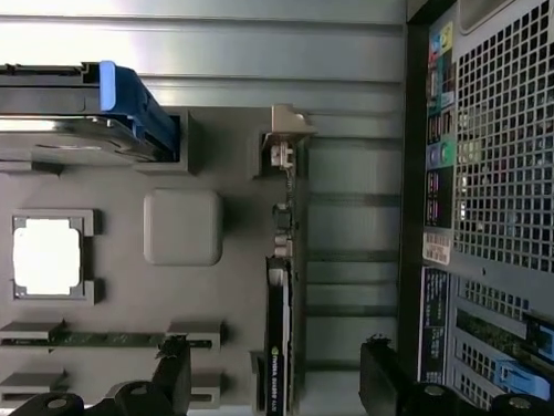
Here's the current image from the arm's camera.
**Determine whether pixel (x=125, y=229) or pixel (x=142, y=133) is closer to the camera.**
pixel (x=142, y=133)

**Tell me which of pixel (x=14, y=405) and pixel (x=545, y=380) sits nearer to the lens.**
pixel (x=545, y=380)

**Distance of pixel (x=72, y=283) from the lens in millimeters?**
276 mm

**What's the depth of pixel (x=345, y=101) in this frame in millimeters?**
308 mm

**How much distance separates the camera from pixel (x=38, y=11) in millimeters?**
294 mm

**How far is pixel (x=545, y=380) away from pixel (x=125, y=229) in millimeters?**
247 mm

